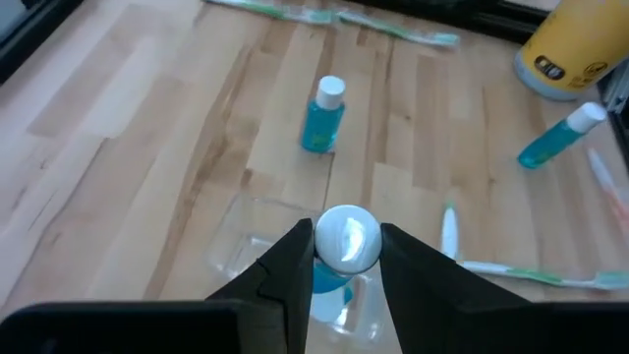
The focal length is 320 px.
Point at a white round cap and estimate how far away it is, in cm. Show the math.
Location: (348, 236)
Opposite edges: (348, 205), (348, 273)
Size in pixels = 273 - 205 = 68 px
True size: about 2.2 cm
Depth = focal length * true size / size in pixels = 320 * 2.2 / 68 = 10.4 cm
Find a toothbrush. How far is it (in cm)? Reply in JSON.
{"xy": [610, 280], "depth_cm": 30.8}
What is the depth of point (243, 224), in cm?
29.4
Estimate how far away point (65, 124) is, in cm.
31.9
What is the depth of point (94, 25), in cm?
38.9
